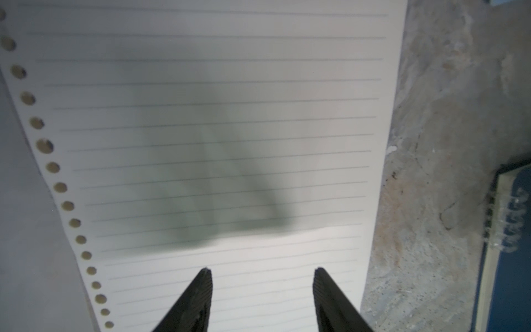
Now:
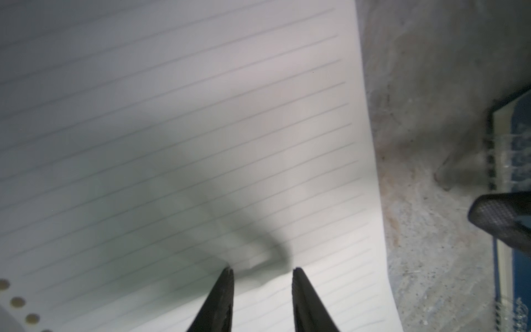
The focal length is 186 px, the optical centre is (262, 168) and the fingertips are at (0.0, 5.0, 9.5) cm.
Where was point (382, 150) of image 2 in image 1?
[402, 185]
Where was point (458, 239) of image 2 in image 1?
[448, 272]
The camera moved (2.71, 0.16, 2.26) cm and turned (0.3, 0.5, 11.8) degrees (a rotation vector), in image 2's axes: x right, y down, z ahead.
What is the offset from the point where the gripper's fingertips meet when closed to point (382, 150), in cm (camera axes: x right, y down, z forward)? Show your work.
Same point in image 1: (402, 185)
Lens distortion: small
With the camera's turn undone = (402, 185) rotated by (-0.3, -0.5, -11.8) degrees = (400, 157)
Parallax in x = 400 - 382 = 18 px
Pixels from centre = 400 - 262 = 138 px
Depth = (focal length * move right - pixels from centre * move ahead) / parallax = (186 * 2.71 - 138 * 2.26) / 18 = (504.06 - 311.88) / 18 = 192.18 / 18 = 10.7 cm
Right of the camera = (x - centre x) * depth / focal length = (382 - 262) * 10.7 / 186 = 6.9 cm
Down from the camera = (y - centre y) * depth / focal length = (150 - 168) * 10.7 / 186 = -1.0 cm
Offset = (right, down, depth) - fingertips = (6.9, -1.0, 10.7) - (0.0, 5.0, 9.5) = (6.9, -6.0, 1.2) cm
Is that point where the fingertips would close? no
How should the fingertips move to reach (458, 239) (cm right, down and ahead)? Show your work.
Same point in image 1: (448, 272)
Lens distortion: small
With the camera's turn undone = (448, 272) rotated by (-0.3, -0.5, -11.8) degrees = (462, 232)
Parallax in y = 232 - 239 = -7 px, too small to triangulate
Depth by eye ≈ 13.0 cm
Right of the camera ≈ 13.7 cm
Down from the camera ≈ 4.7 cm
Offset = (right, down, depth) - fingertips = (13.7, 4.7, 13.0) - (0.0, 5.0, 9.5) = (13.7, -0.3, 3.5) cm
Is that point where the fingertips would close? no
